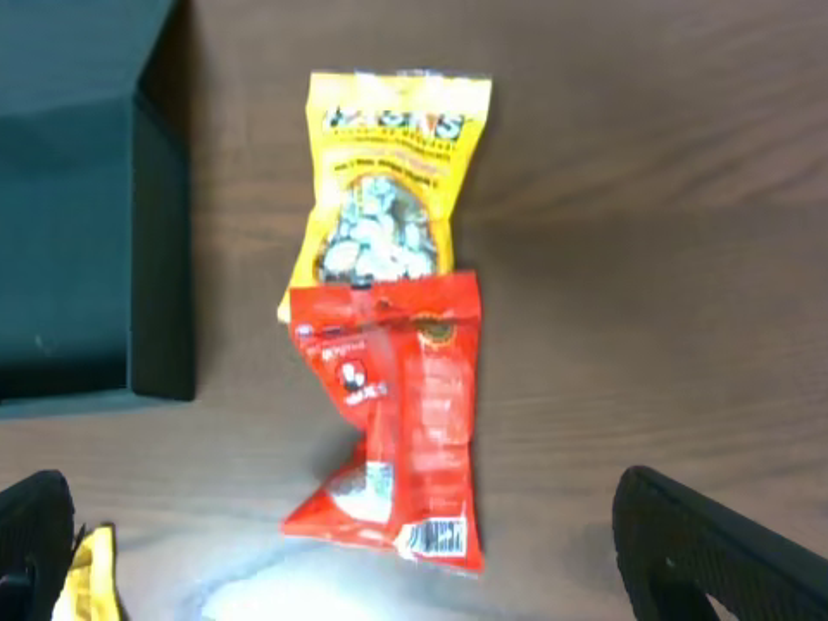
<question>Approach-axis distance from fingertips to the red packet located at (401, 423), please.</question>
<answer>approx. 17.0 cm</answer>
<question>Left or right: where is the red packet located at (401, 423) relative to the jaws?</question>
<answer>right</answer>
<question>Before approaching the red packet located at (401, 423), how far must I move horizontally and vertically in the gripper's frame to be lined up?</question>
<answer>3.4 cm right / 10.5 cm down</answer>
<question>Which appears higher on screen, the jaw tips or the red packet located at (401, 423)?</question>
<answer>the red packet located at (401, 423)</answer>
